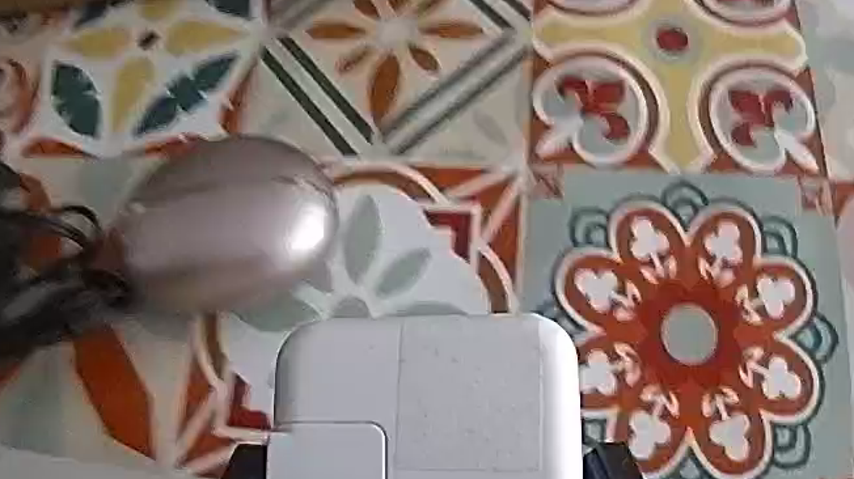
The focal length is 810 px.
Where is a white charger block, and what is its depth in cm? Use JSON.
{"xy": [428, 446], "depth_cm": 10.7}
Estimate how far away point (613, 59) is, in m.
0.25
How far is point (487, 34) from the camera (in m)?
0.26
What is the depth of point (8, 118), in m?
0.27
